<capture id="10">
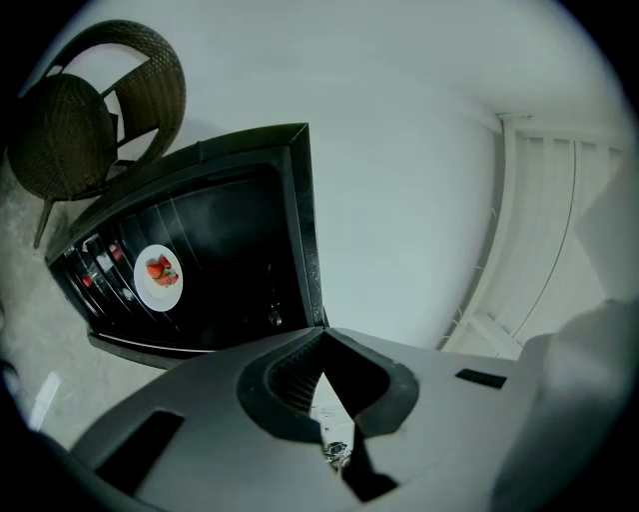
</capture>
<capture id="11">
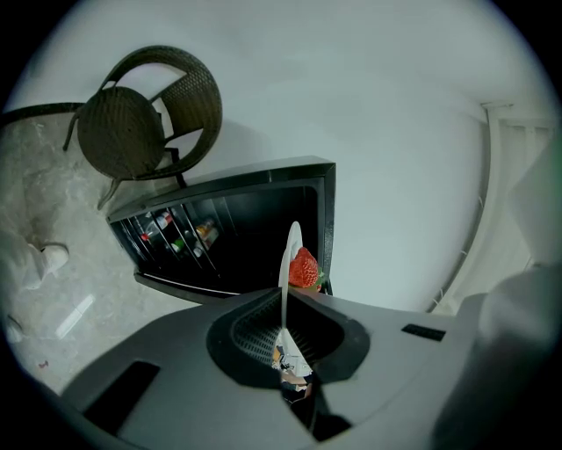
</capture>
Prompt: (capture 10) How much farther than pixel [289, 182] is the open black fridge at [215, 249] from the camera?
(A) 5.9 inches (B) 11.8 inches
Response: B

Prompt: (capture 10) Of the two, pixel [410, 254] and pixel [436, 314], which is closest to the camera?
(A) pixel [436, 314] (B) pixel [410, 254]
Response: B

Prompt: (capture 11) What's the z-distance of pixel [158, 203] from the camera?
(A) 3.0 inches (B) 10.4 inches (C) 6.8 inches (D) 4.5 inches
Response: B

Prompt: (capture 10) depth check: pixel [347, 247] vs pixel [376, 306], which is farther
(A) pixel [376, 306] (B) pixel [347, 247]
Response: A

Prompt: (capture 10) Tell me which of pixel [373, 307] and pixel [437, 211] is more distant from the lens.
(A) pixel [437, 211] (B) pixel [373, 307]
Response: B

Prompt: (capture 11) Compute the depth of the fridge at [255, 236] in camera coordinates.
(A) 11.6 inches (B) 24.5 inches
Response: B

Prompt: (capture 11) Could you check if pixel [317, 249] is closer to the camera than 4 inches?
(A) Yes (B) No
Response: B

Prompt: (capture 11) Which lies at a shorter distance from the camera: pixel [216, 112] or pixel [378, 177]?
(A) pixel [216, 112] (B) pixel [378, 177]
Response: A

